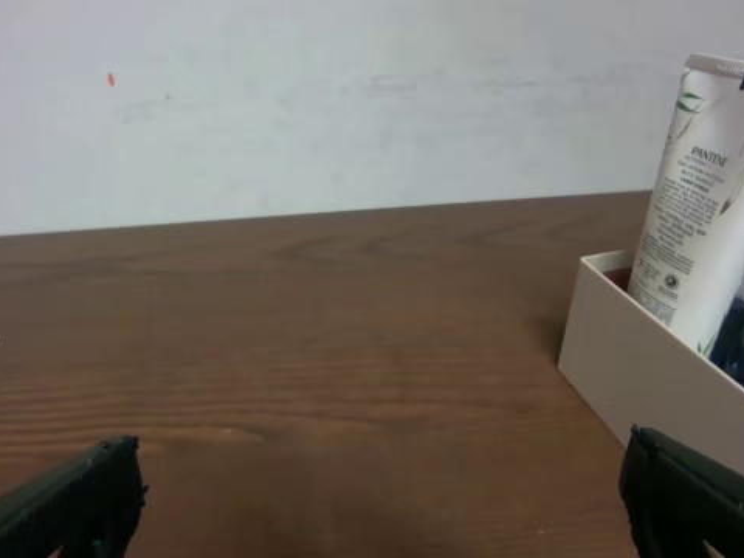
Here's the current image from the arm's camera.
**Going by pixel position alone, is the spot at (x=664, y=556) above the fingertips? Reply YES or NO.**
NO.

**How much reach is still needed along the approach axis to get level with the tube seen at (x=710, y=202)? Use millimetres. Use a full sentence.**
Looking down the gripper's axis, the fingertips are behind the tube seen at (x=710, y=202) by 160 mm.

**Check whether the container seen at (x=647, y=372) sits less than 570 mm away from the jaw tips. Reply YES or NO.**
YES

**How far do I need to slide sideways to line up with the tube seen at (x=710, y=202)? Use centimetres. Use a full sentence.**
The lateral offset of the tube seen at (x=710, y=202) from the gripper fingertips is 16.2 cm right.

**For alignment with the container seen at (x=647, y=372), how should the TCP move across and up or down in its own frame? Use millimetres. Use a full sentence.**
The alignment correction needed for the container seen at (x=647, y=372) in the gripper's frame is 149 mm right and 92 mm down.

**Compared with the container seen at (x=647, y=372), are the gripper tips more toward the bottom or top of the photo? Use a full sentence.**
The gripper tips are closer to the bottom edge than the container seen at (x=647, y=372).

